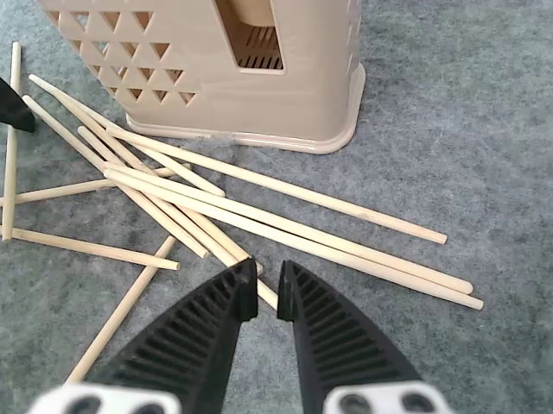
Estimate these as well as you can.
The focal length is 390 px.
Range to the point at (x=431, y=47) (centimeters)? 23.1
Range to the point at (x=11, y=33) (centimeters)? 31.6
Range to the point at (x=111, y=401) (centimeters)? 7.3
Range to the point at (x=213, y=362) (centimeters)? 9.0
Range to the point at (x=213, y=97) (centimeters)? 19.3
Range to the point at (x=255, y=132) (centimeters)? 21.1
